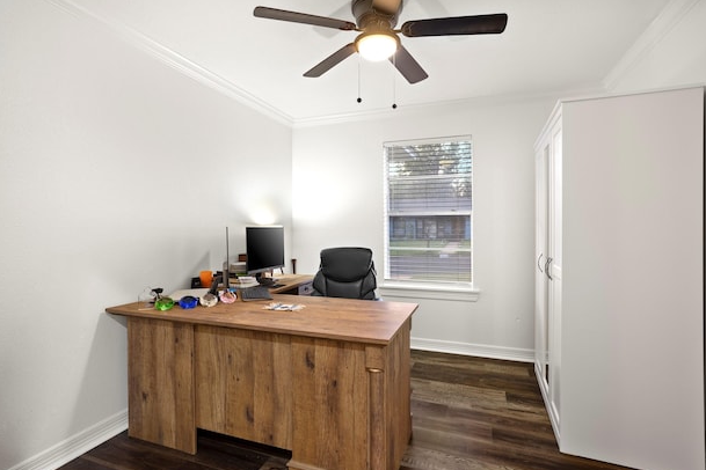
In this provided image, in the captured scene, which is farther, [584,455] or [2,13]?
[584,455]

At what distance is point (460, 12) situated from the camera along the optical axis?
2150mm

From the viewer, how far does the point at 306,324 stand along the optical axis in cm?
183

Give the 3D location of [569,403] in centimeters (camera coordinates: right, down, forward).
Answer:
(128, 100, 207)

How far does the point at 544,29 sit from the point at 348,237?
8.99 ft

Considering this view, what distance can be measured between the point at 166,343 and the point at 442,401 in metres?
2.04

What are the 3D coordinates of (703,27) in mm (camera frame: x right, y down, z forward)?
(1911, -1138, 1918)

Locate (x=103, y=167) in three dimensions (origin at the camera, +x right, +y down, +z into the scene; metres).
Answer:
(-1.61, -0.44, 2.21)

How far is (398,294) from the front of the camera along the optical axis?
13.2ft

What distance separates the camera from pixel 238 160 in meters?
3.47

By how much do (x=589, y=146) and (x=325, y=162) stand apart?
291 cm

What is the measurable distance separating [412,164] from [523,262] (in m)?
1.58

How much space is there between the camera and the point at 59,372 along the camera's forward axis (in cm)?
198

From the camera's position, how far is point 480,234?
12.2 ft

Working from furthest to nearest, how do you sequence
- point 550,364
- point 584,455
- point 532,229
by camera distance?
point 532,229 → point 550,364 → point 584,455

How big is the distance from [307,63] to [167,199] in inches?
61.8

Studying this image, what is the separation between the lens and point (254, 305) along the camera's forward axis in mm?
2330

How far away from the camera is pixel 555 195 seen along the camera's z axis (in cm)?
230

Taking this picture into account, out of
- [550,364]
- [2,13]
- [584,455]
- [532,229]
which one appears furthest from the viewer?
[532,229]

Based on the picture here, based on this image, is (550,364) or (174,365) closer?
(174,365)

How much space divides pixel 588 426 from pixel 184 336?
2.44m

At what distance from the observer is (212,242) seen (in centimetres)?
314

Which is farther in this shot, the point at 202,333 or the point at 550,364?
the point at 550,364
